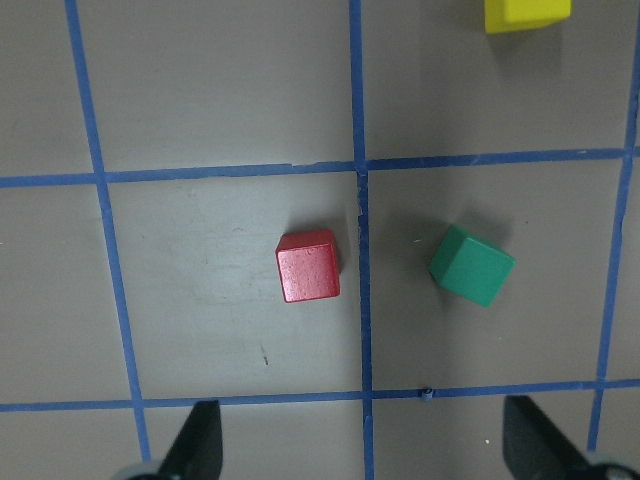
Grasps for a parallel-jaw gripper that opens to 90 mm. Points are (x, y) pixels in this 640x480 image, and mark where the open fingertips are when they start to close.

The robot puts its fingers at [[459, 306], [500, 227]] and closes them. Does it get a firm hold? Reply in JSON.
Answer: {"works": true}

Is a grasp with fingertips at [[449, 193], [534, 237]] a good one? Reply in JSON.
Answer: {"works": false, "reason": "misses"}

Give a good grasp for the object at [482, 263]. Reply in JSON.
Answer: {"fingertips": [[423, 276], [510, 248]]}

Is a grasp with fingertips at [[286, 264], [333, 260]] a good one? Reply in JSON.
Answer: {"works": false, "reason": "too_narrow"}

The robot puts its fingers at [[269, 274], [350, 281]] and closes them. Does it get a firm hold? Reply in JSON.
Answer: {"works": true}

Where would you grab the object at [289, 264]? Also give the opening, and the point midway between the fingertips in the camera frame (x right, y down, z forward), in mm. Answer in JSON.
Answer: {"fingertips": [[271, 268], [348, 257]], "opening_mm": 71, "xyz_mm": [-12, 19, 419]}

